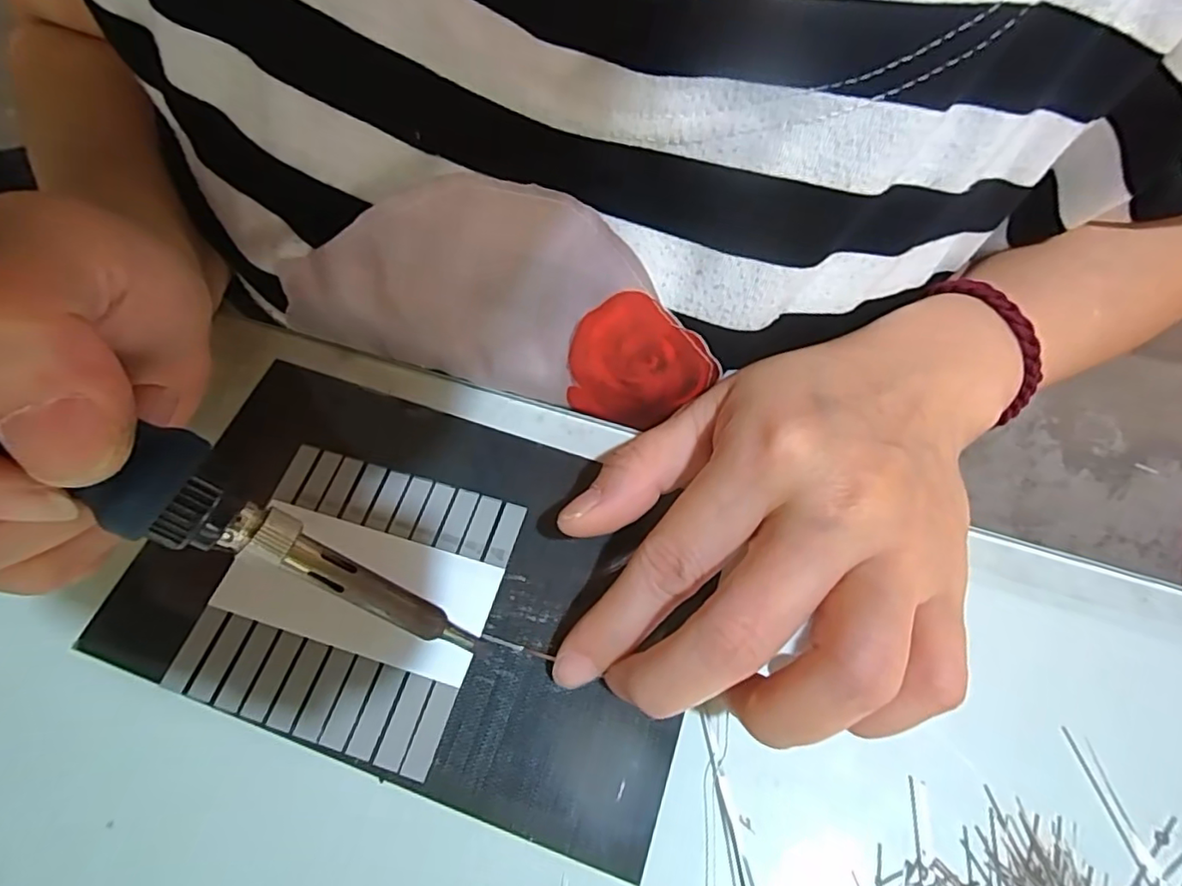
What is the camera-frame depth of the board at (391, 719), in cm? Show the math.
Edges: (122, 573), (663, 800)
True span parallel to the image plane ≈ 17.7 cm
Apparent span = √((663 − 122)² + (800 − 573)²) = 587 px
Focal length ≈ 580 px
Depth = focal length × true span / apparent span = 580 × 17.7 / 587 = 17.5 cm
